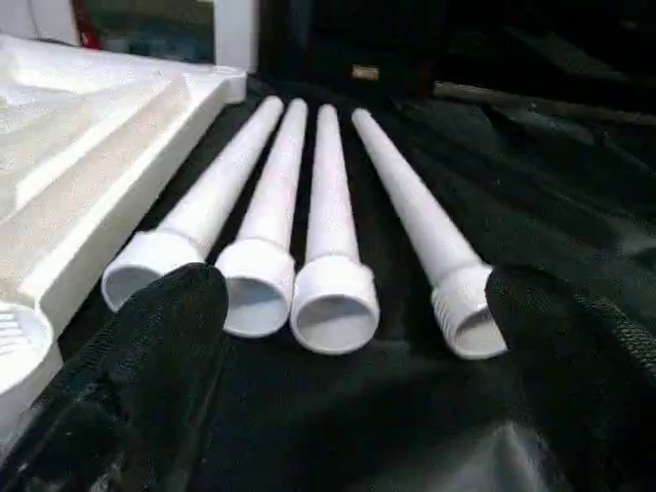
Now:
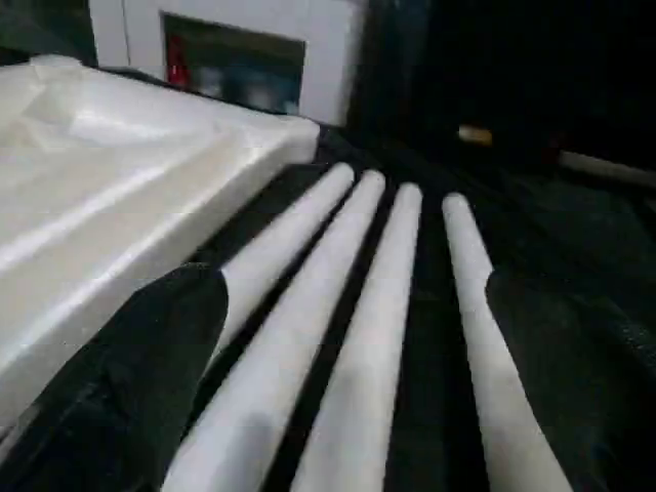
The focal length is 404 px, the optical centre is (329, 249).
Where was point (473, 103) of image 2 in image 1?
[359, 45]
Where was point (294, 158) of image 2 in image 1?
[231, 97]
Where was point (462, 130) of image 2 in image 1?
[355, 70]
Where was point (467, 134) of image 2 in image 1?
[359, 72]
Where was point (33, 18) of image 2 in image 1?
out of view
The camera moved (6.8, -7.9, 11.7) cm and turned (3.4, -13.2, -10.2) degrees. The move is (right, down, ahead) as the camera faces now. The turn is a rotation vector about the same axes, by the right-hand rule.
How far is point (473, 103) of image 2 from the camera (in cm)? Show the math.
Same point in image 1: (359, 45)
Lens distortion: small
Corrected for the turn = (359, 45) rotated by (-3.4, 13.2, 10.2) degrees = (489, 81)
Parallax in y = 81 − 103 = -22 px
Pixels from centre = 81 − 249 = -168 px
Depth = (focal length × move down − pixels from centre × move ahead) / parallax = (404 × (-7.9) − (-168) × 11.7) / (-22) = (-3191.6 − (-1965.6)) / (-22) = -1226 / (-22) = 55.7 cm
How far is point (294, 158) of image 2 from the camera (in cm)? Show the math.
Same point in image 1: (231, 97)
Lens distortion: small
Corrected for the turn = (231, 97) rotated by (-3.4, 13.2, 10.2) degrees = (351, 120)
Parallax in x = 351 − 294 = 57 px
Pixels from centre = 351 − 329 = 22 px
Depth = (focal length × move right − pixels from centre × move ahead) / parallax = (404 × 6.8 − 22 × 11.7) / 57 = (2747.2 − 257.4) / 57 = 2489.8 / 57 = 43.7 cm
